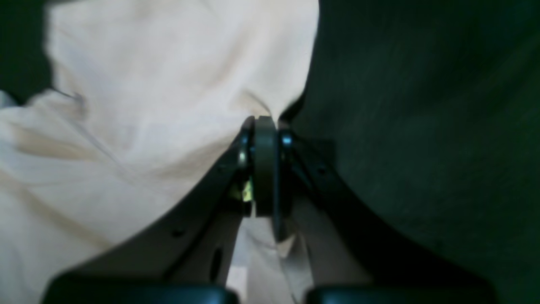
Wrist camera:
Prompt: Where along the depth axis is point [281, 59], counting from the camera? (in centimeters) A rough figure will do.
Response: about 13 cm

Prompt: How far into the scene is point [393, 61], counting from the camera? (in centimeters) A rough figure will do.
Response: about 13 cm

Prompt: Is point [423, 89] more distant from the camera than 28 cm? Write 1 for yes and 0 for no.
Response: 0

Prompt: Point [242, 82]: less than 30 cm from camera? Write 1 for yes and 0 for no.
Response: 1

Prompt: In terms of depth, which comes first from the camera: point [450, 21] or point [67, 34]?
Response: point [450, 21]

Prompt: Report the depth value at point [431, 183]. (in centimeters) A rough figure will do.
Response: about 14 cm

